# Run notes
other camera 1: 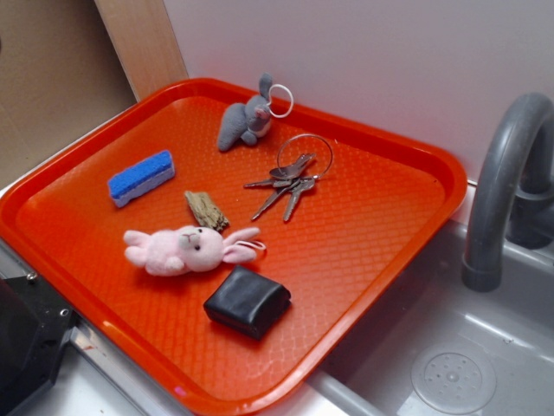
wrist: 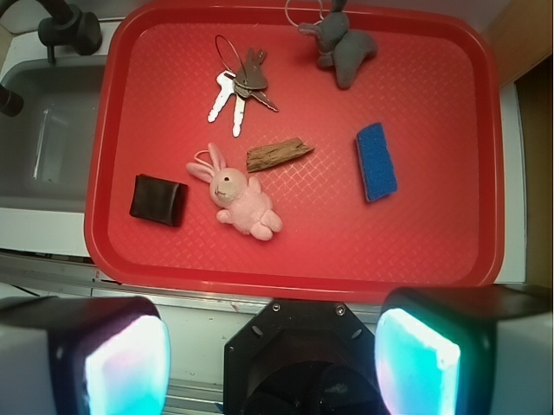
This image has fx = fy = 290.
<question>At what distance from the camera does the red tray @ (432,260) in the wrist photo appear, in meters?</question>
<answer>Roughly 0.282 m</answer>
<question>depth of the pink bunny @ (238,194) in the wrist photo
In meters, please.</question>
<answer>Roughly 0.257 m</answer>
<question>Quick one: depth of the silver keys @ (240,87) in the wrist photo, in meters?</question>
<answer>Roughly 0.294 m</answer>
